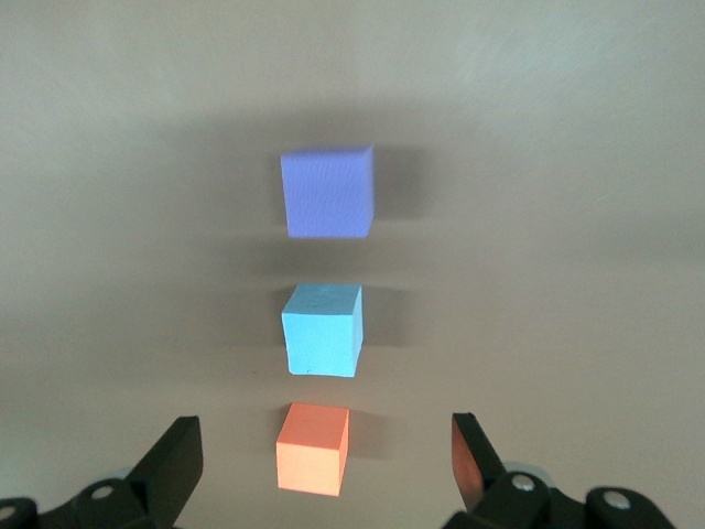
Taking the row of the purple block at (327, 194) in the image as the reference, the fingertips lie below it.
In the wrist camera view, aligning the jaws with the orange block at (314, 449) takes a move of 2.5 cm left and 13.8 cm down.
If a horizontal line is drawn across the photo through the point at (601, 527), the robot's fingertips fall above it.
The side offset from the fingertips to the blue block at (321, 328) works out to 1.5 cm left.
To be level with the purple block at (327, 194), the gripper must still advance 14.8 cm.
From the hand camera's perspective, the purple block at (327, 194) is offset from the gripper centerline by 9.4 cm up.
